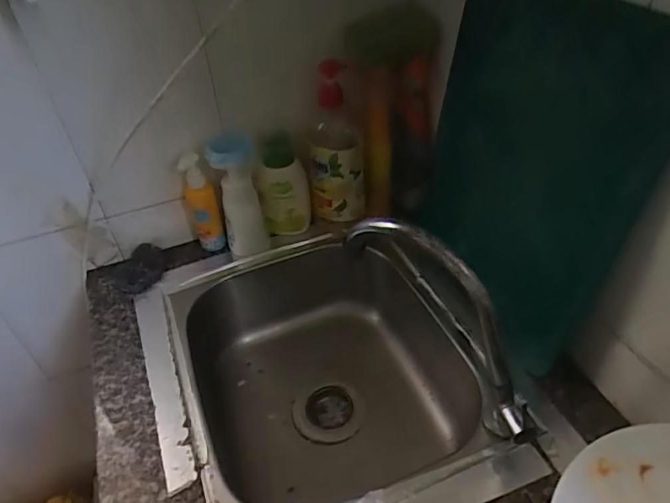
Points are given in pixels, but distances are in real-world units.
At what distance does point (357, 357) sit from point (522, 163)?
39.1 cm

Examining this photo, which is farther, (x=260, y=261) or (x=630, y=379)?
(x=260, y=261)

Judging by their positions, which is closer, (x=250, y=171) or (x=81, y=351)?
(x=250, y=171)

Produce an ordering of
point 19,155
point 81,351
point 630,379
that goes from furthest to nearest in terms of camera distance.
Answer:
point 81,351 > point 19,155 > point 630,379

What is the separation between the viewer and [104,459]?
21.79 inches

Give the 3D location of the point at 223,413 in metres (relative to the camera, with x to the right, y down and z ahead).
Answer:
(-0.168, 0.245, 0.748)

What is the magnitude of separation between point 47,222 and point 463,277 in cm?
60.2

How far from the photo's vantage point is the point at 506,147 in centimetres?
59.9

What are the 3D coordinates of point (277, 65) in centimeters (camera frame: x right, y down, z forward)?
(-8.3, -27.0, 71.8)

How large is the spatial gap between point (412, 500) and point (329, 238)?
411 millimetres

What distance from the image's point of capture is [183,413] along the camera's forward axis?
0.585 meters

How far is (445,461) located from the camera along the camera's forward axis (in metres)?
0.529

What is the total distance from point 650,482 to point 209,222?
61.5 cm

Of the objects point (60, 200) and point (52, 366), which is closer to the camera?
point (60, 200)

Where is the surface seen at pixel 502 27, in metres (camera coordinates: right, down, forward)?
(0.186, -0.249, 0.552)

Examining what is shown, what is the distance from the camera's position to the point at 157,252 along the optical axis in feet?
2.580

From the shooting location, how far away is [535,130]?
0.558 meters

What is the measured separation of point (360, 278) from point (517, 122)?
36.0 centimetres

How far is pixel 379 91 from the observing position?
2.347 ft

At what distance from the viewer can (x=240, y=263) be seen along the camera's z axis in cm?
76.9

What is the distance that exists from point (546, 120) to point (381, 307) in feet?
1.411

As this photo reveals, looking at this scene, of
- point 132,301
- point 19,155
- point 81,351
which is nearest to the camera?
point 19,155

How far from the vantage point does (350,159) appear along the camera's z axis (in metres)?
0.703
